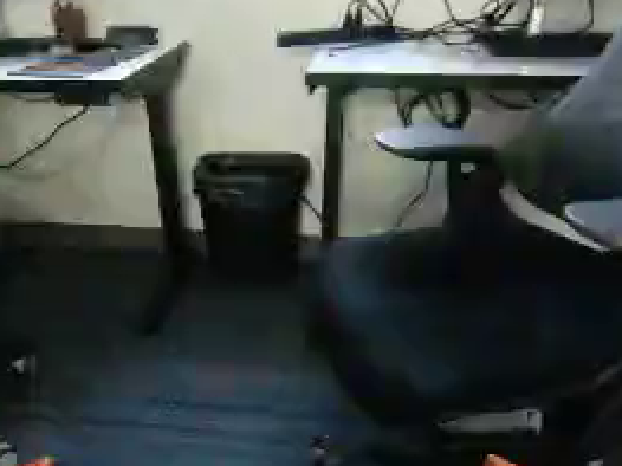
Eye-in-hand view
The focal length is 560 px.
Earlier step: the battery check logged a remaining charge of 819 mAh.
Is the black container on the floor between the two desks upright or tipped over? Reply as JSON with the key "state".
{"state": "upright"}
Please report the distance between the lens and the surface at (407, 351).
2.6 feet
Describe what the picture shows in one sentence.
A slightly blurry view of an office area with two light-topped desks against a pale wall, a black bin between them, tangled cables on and under the right desk, and a dark office chair in the foreground.
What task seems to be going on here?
Unclear; perhaps moving through an office
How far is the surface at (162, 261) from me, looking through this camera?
6.9 feet
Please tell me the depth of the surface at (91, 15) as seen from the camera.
6.2 feet
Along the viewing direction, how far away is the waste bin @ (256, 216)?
6.1 feet
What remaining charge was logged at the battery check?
819 mAh
